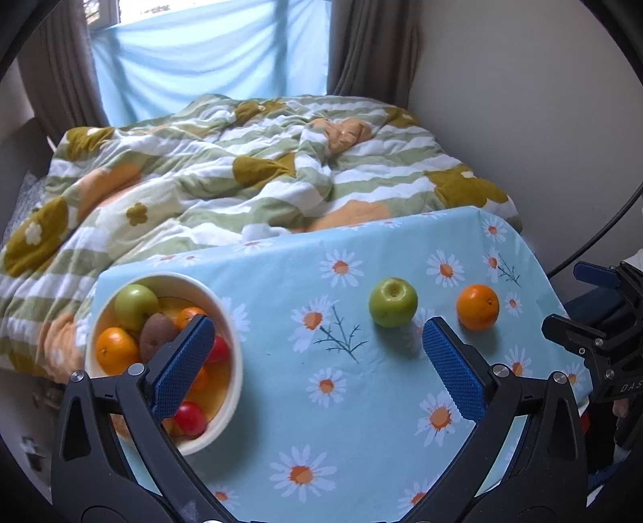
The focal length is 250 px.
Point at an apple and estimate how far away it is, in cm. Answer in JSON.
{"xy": [392, 301], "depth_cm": 23.0}
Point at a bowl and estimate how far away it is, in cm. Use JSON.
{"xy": [231, 387], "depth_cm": 18.6}
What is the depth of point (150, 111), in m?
1.011
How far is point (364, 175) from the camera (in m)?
0.715
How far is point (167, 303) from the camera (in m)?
0.246
